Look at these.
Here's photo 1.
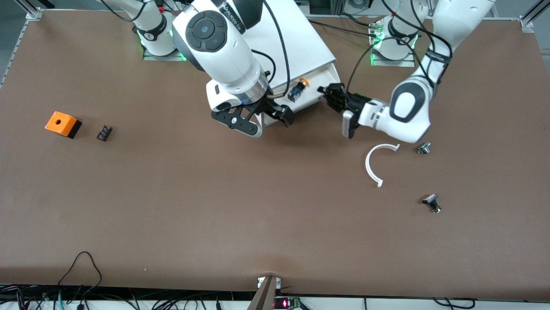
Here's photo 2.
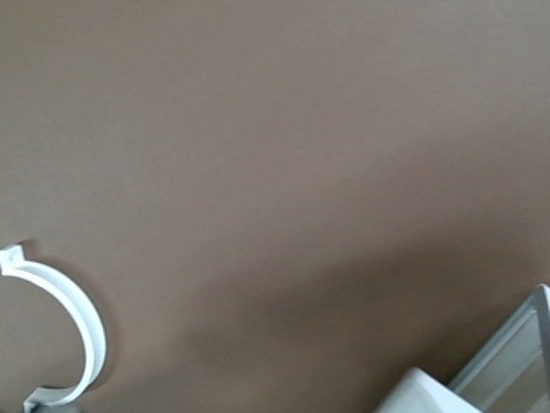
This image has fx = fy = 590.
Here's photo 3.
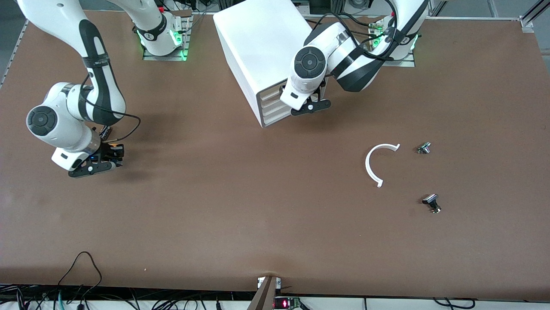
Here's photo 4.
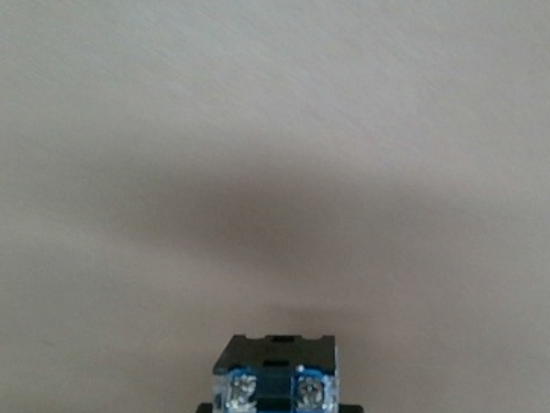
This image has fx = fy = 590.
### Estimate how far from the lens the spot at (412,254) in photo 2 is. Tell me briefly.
Close to 19.3 inches.

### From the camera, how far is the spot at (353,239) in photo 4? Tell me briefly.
8.9 inches.

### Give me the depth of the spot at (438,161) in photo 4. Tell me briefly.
It's about 8.7 inches away.

